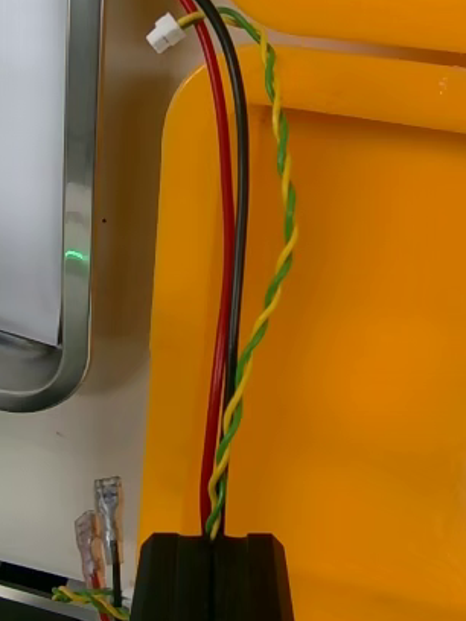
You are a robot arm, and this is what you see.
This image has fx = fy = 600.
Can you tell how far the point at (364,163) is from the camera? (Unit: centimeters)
Looks like 21.7cm.
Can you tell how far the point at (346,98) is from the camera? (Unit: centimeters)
Looks like 14.7cm.
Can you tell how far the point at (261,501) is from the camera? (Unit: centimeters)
Looks like 29.2cm.
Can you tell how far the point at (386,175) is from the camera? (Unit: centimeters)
Looks like 21.7cm.
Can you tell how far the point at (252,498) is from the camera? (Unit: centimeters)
Looks like 29.2cm.
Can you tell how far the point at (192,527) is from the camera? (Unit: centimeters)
Looks like 23.0cm.
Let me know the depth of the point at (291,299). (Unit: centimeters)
The camera is 24.4cm from the point at (291,299).
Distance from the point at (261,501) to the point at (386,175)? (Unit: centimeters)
Close to 16.3cm.
